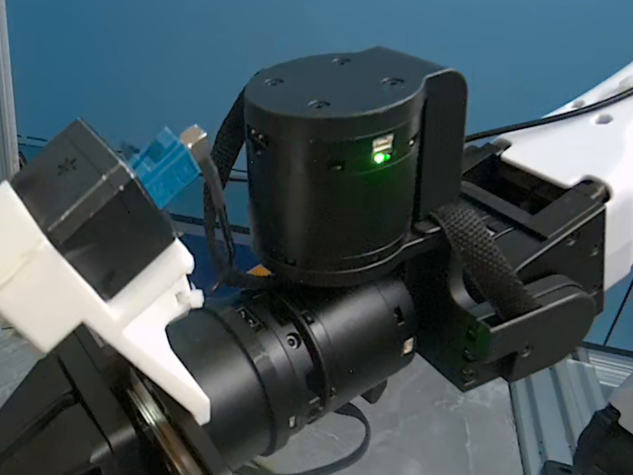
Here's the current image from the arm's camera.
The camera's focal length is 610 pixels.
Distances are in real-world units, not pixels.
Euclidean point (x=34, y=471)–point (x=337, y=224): 12 cm
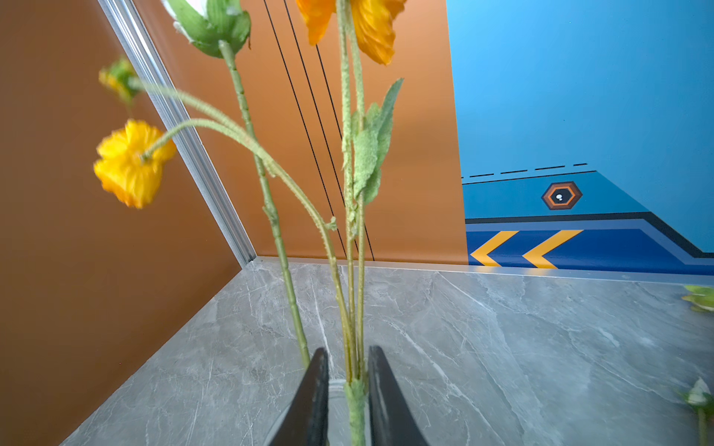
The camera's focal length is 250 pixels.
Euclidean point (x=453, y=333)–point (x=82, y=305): 66 cm
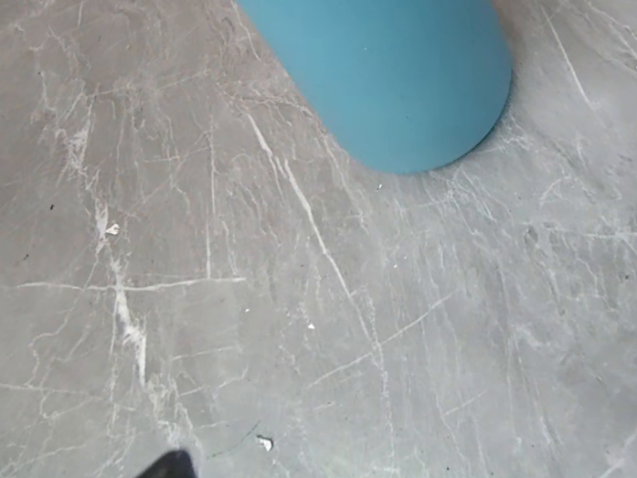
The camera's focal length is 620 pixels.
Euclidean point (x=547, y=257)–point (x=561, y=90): 8 cm
